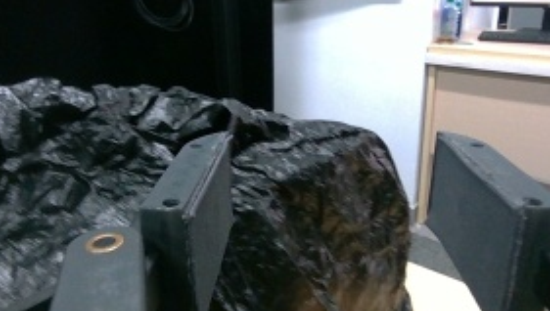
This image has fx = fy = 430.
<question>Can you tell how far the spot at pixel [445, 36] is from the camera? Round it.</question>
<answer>58 inches</answer>
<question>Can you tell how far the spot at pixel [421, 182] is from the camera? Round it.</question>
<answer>65 inches</answer>
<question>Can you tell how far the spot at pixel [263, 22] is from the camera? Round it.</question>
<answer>63 inches</answer>
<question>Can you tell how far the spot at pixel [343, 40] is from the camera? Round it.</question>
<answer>66 inches</answer>
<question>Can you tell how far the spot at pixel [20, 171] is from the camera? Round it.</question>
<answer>8 inches</answer>
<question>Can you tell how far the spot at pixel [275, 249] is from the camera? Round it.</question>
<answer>6 inches</answer>
